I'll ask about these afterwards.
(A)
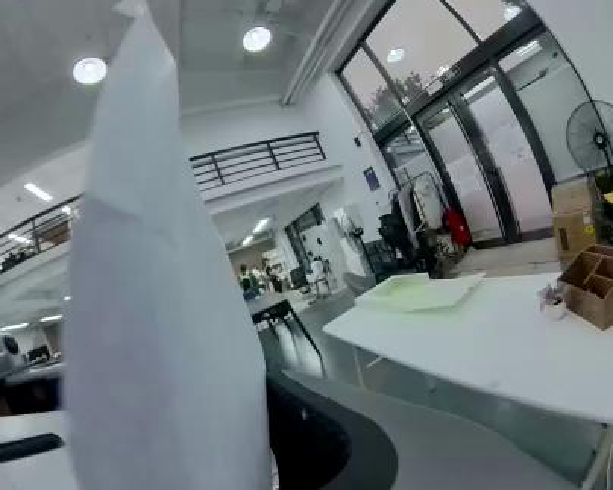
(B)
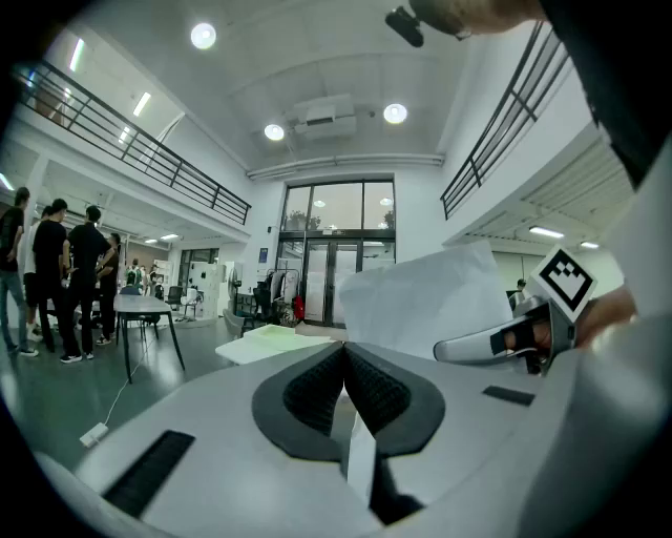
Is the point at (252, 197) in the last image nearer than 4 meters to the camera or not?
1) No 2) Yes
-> 1)
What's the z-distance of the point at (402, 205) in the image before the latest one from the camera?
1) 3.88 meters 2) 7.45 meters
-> 1)
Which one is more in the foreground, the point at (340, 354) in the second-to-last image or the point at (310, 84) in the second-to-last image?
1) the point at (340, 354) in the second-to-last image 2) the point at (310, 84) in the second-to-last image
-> 1)
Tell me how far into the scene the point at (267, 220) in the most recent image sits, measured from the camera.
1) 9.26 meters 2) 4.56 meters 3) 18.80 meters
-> 2)
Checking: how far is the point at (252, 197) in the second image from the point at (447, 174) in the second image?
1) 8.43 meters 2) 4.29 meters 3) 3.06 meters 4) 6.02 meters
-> 4)
